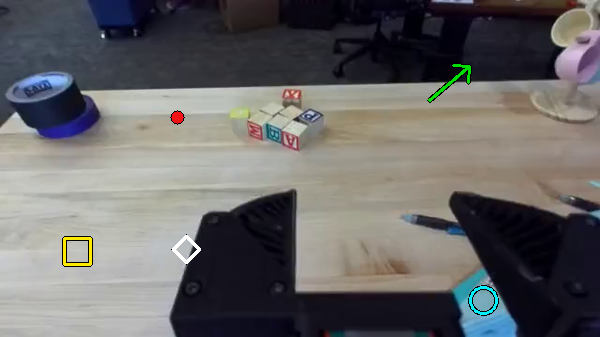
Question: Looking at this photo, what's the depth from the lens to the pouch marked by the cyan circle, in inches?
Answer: 12.1 inches

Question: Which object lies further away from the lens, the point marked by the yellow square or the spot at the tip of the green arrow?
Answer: The spot at the tip of the green arrow

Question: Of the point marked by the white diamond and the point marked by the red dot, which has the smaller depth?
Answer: The point marked by the white diamond

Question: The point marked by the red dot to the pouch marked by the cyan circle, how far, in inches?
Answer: 20.5 inches

